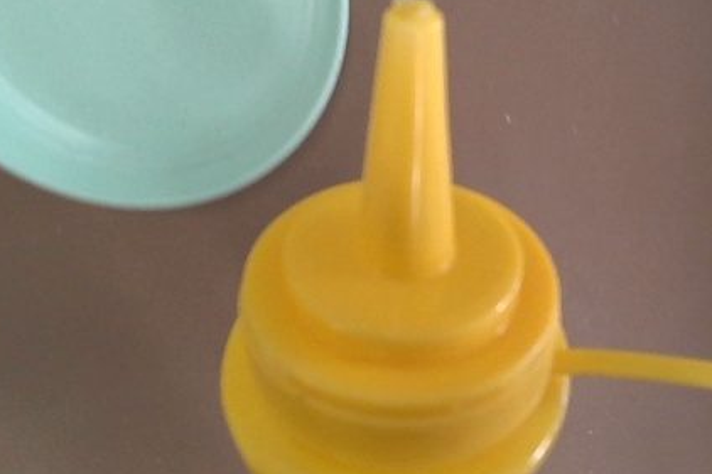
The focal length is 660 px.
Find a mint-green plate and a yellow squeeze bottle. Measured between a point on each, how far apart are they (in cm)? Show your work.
Mint-green plate: at (127, 2), depth ≈ 28.8 cm
Yellow squeeze bottle: at (393, 393), depth ≈ 8.8 cm
Offset in the image plane ≈ 18.5 cm
Depth offset = 28.8 - 8.8 = 20.0 cm
Straight-line distance = √(offset in the image plane² + depth offset²) = √(18.5² + 20.0²) = 27.2 cm
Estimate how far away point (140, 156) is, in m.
0.317
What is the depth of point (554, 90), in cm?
33.6
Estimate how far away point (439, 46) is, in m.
0.315
